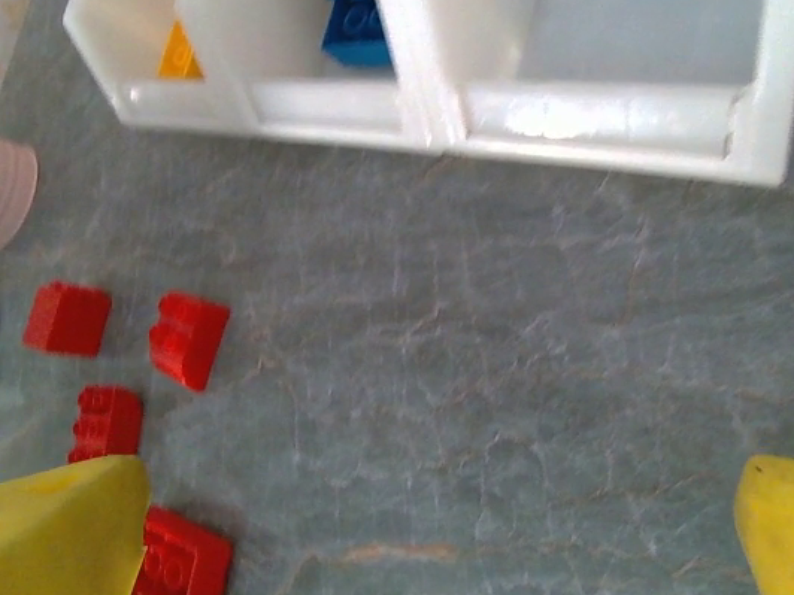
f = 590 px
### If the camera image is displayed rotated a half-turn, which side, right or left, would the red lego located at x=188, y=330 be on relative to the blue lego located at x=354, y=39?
right

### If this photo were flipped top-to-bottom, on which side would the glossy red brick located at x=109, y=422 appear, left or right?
left

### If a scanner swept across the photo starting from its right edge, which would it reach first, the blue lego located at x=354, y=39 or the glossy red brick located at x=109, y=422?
the blue lego

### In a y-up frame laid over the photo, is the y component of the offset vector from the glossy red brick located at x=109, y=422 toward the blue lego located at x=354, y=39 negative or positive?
positive

